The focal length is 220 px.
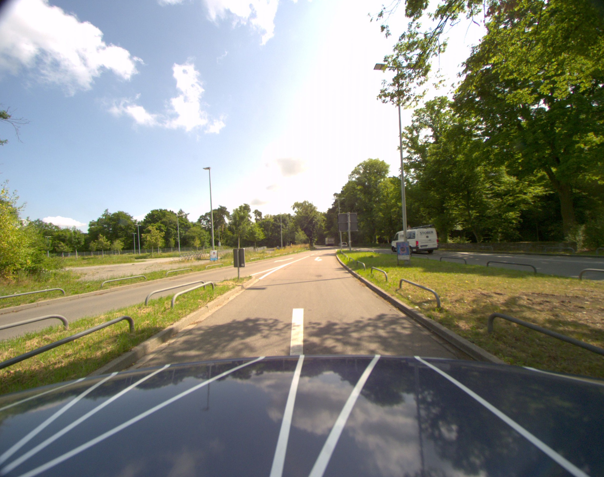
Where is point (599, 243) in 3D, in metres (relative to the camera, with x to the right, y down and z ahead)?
(20.36, 0.35, 15.22)

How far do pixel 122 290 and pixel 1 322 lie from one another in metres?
3.43

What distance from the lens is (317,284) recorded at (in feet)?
28.9

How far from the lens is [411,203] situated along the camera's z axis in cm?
3402

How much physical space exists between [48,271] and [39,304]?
708 centimetres

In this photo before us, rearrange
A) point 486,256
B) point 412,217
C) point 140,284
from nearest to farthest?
point 140,284 < point 486,256 < point 412,217

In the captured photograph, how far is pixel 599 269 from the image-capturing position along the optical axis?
8.95m

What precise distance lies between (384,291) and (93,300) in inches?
401

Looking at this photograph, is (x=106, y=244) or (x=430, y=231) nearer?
(x=430, y=231)

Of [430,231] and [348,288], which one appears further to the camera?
[430,231]

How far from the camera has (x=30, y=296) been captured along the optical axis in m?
8.09

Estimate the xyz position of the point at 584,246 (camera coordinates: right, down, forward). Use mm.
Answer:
(20178, 593, 15897)

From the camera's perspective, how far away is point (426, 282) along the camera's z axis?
755 cm

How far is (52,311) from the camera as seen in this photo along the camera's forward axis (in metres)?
6.78

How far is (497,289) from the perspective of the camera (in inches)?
233

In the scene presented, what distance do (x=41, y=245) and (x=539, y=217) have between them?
148ft

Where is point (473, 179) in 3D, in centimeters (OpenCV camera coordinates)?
(1755, -604, 2301)

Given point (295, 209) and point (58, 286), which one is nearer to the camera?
point (58, 286)

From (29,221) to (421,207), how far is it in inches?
1527

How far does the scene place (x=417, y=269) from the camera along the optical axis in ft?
33.2

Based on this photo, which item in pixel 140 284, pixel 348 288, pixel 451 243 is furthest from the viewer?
pixel 451 243

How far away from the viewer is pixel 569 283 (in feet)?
21.0

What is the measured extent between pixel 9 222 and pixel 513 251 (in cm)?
3336
